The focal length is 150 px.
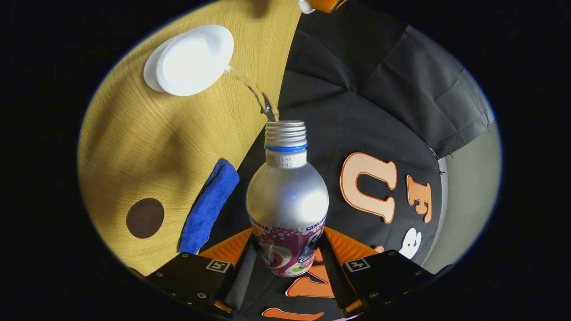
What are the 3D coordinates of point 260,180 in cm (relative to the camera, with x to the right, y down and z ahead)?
(-1.7, 1.2, 9.1)

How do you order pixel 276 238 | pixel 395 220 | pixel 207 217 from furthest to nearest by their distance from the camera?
pixel 395 220 → pixel 207 217 → pixel 276 238

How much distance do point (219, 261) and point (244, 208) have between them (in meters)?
0.416

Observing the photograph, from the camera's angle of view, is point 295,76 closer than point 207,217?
No

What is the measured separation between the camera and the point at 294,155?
86 millimetres

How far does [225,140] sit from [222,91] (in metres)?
0.134

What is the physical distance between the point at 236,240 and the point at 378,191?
0.593 m

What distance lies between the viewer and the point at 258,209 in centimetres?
8.7

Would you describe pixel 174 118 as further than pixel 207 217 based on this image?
No

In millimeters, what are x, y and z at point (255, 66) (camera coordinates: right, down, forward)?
(-75, -264, 260)

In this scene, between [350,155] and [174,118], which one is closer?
[174,118]

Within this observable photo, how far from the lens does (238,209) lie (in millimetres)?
457

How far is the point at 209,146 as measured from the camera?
0.806 feet

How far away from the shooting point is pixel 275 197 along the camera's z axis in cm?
8.3

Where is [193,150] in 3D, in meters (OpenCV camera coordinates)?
(-0.155, -0.025, 0.199)

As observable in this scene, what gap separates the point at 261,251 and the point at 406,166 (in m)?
0.827

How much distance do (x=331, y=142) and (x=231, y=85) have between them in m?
0.465

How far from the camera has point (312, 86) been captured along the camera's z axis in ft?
1.873

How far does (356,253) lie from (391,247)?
2.096 feet

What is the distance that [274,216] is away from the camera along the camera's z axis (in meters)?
0.082

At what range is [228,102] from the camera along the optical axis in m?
0.239

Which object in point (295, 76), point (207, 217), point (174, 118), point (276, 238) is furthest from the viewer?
point (295, 76)

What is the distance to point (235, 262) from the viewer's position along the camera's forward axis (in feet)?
0.239
